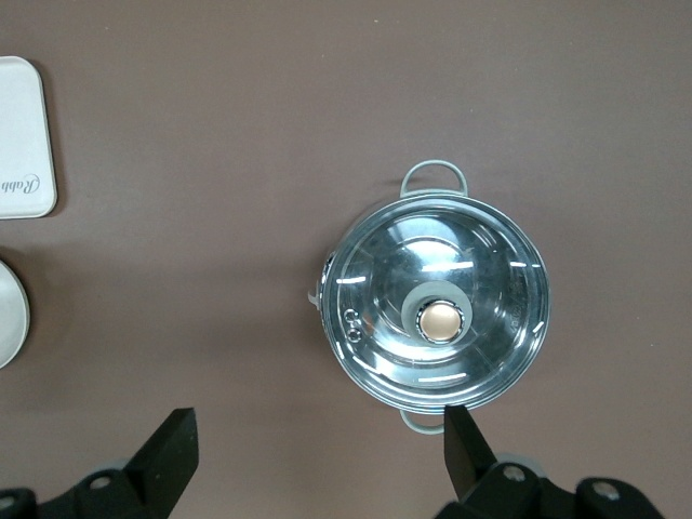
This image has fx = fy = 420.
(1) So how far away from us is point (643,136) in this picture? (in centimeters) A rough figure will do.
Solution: It's 52 cm away.
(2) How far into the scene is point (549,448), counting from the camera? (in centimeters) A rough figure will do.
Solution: Approximately 58 cm.
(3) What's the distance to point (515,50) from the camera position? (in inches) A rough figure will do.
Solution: Maybe 20 in.
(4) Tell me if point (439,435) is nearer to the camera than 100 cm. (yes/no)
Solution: Yes.
